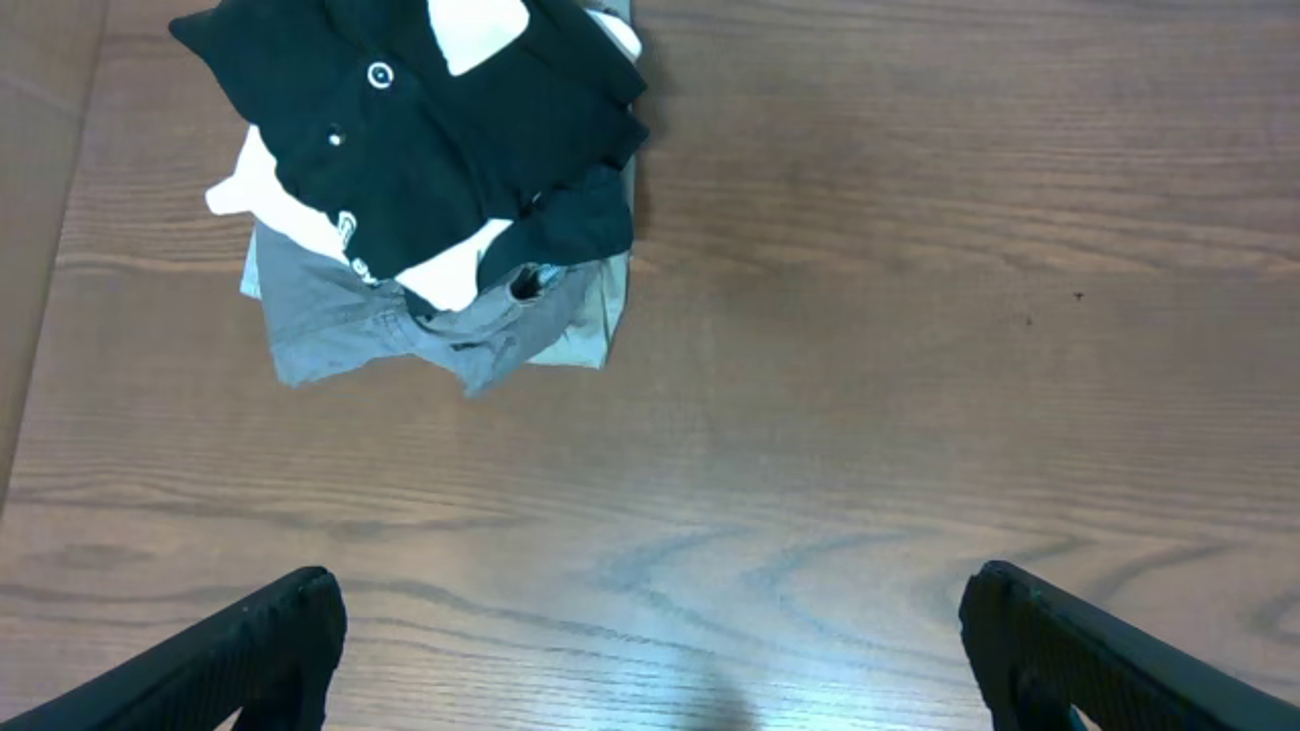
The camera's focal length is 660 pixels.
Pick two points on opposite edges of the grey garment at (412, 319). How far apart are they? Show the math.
True size ≈ 21.6 cm
Opposite edges: (262, 303), (557, 336)
Size in the image = sqrt((557 - 262)^2 + (336 - 303)^2) = 297 px
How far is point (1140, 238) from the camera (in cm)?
45.2
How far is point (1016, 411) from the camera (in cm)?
44.2
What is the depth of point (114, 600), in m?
0.502
